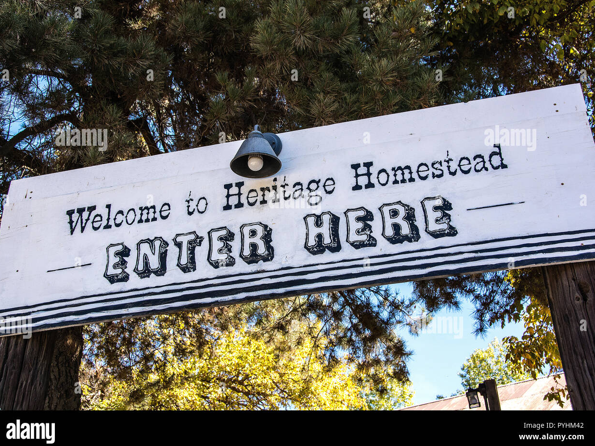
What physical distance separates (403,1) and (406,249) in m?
3.77

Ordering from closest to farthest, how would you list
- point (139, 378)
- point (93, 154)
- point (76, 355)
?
point (93, 154) < point (76, 355) < point (139, 378)

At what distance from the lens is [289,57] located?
15.3 feet

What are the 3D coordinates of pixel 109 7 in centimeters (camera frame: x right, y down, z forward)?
(-212, -244, 570)

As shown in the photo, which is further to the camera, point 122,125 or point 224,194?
point 122,125

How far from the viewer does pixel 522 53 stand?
579 cm

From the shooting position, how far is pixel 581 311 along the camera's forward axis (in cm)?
269

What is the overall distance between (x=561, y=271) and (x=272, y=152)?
180 cm

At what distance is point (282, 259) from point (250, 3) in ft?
11.6

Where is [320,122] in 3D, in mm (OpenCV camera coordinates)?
(207, -888, 4470)

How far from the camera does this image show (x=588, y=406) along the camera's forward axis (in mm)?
2510

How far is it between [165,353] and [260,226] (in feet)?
14.4

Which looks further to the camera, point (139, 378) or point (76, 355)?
point (139, 378)

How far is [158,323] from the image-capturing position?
7.10 meters

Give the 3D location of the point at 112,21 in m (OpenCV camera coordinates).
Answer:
(-1.83, -1.99, 4.97)

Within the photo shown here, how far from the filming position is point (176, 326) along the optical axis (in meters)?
6.87

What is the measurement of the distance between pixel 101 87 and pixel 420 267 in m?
4.01

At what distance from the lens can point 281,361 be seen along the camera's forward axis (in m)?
10.5

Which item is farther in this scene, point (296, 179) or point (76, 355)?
point (76, 355)

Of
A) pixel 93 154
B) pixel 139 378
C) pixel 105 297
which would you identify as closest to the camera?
pixel 105 297

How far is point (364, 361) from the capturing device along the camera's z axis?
20.2 feet

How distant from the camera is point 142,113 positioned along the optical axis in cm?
591

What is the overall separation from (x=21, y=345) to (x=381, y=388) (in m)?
4.24
